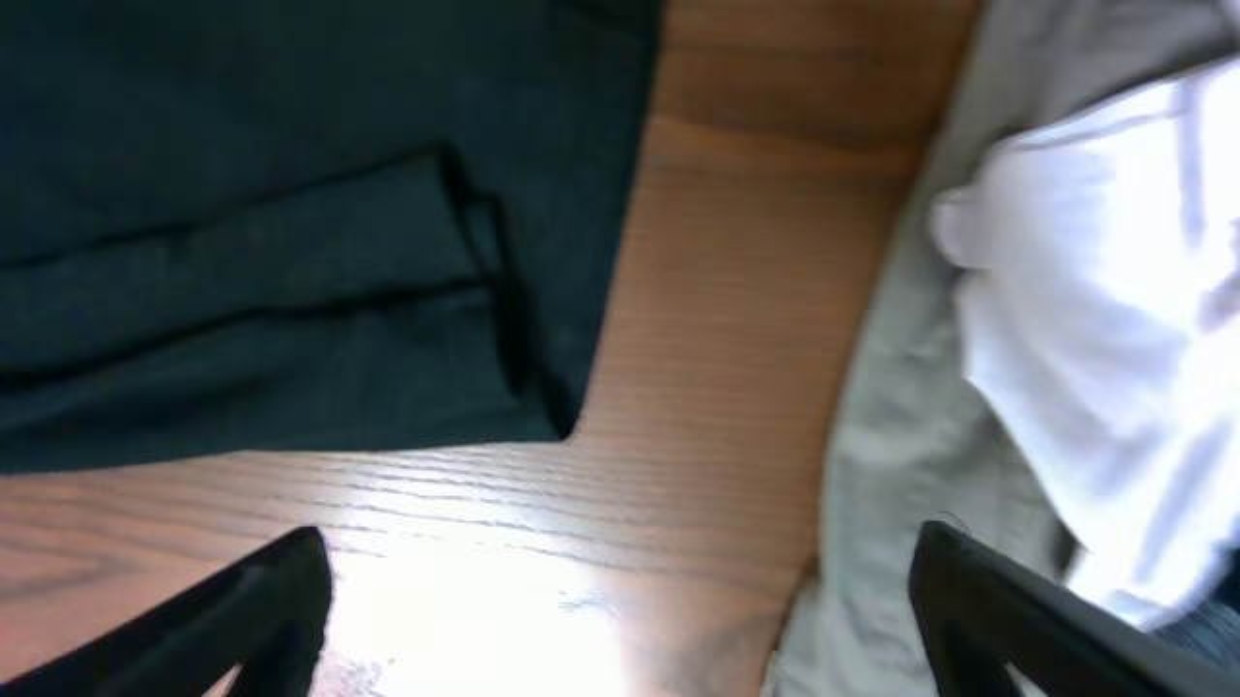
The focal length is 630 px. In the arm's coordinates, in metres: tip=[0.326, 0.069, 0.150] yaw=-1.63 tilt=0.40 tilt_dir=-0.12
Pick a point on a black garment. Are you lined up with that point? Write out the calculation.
Black garment: at (316, 177)
Spot straight below the gripper: (605, 418)
Gap right in the image ~ -0.116 m
Gap up in the image ~ 0.096 m
Image right, in the arm's axes = (cos(yaw), sin(yaw)) = (cos(-1.63), sin(-1.63)) = (-0.059, -0.998)
Image up, in the arm's axes = (-sin(yaw), cos(yaw)) = (0.998, -0.059)
Move = gap right * image right + gap up * image up = -0.116 * (-0.059, -0.998) + 0.096 * (0.998, -0.059) = (0.103, 0.110) m
Goal = tip + move = (0.326, 0.069) + (0.103, 0.110) = (0.429, 0.179) m
Distance to move = sqrt(0.103**2 + 0.110**2) = 0.151 m
Lined up (within 0.02 m)? 0.151 >= 0.02, so no
